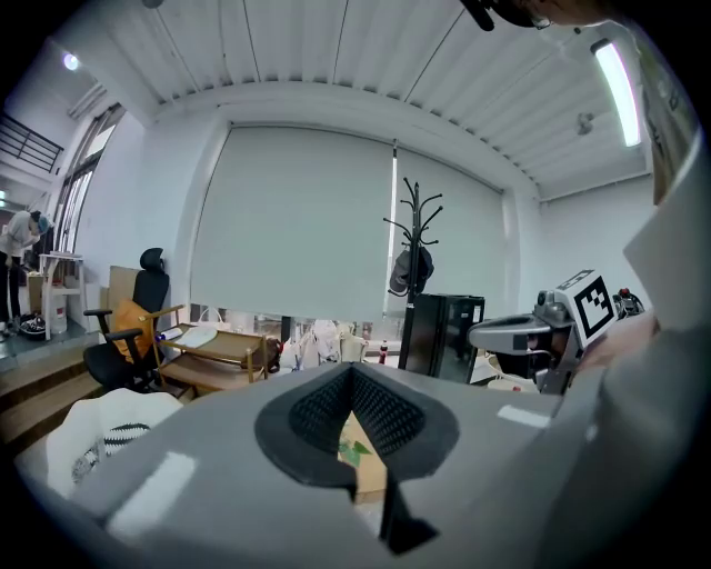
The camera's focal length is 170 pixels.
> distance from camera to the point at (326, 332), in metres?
1.29
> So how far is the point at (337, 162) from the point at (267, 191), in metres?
0.69
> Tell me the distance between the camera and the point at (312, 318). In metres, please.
1.34
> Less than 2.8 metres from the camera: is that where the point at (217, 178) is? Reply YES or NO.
YES
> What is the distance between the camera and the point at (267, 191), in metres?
1.26
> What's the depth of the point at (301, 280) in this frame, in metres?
1.32
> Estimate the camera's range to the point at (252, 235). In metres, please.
1.25
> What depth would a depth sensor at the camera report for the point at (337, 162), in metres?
1.36
